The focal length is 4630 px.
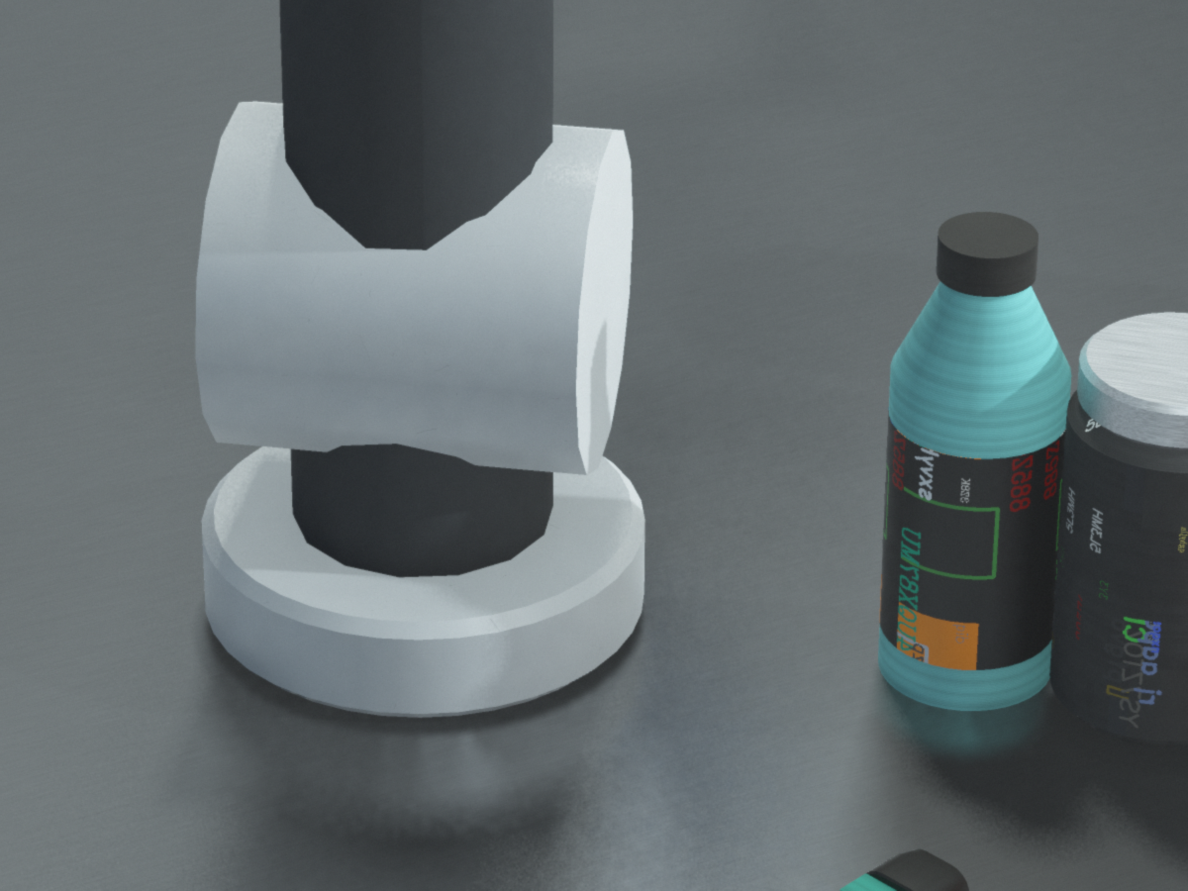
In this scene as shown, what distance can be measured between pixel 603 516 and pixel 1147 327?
18.7 centimetres

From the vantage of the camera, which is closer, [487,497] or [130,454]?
[487,497]

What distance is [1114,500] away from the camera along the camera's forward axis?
1374 mm

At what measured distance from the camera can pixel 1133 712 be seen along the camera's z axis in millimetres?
1405

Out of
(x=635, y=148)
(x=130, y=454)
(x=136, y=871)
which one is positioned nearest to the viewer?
(x=136, y=871)

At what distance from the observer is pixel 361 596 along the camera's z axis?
4.668 ft

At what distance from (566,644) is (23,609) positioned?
0.596 ft

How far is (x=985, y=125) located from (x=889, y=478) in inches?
15.69

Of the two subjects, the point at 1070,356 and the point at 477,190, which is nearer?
the point at 477,190

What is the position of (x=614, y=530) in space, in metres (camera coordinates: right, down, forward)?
(0.006, 0.027, 1.458)

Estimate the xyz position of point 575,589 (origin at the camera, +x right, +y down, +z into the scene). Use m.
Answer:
(-0.006, 0.044, 1.429)

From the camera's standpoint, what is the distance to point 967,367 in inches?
54.30

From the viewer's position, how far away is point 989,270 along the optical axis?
1.369 metres

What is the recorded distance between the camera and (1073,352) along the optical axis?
5.348ft

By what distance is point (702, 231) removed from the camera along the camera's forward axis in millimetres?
1709

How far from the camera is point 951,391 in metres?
1.381

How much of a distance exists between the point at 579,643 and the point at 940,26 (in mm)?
507
